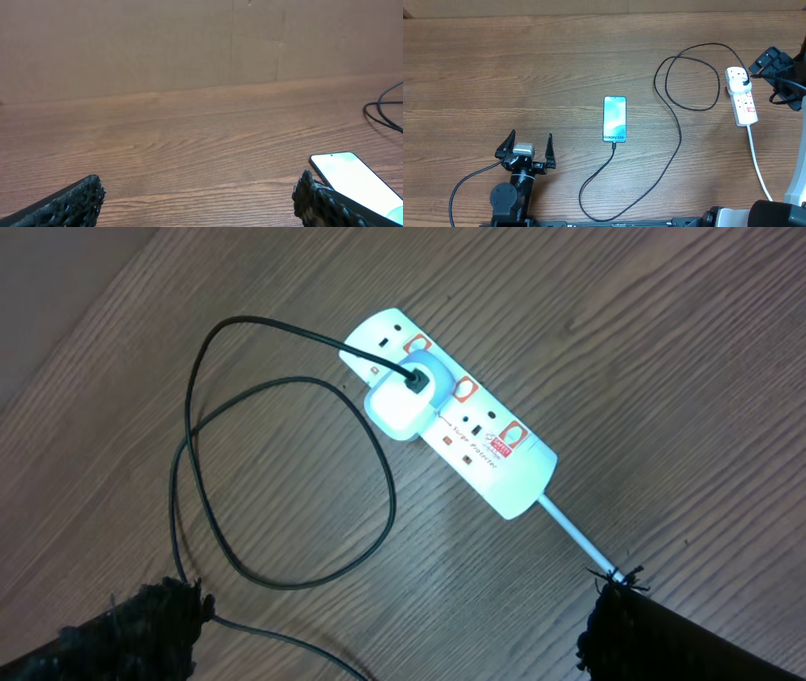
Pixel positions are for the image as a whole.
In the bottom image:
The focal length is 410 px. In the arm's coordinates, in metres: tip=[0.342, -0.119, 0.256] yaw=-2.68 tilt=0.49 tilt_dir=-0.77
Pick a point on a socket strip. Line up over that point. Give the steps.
Socket strip: pixel (485, 443)
Going straight down, the gripper lands at: (454, 501)
Offset right in the image ≈ 0.026 m
Offset up in the image ≈ 0.050 m
Image right, in the arm's axes = (cos(yaw), sin(yaw)) = (cos(-2.68), sin(-2.68)) = (-0.895, -0.445)
Image up, in the arm's axes = (-sin(yaw), cos(yaw)) = (0.445, -0.895)
Move = offset right * image right + offset up * image up = 0.026 * (-0.895, -0.445) + 0.050 * (0.445, -0.895) = (-0.001, -0.056) m
Goal = tip + move = (0.342, -0.119) + (-0.001, -0.056) = (0.341, -0.175) m
Length of the move = sqrt((-0.001)^2 + (-0.056)^2) = 0.056 m
Lined up already (within 0.02 m)? 0.056 >= 0.02, so no
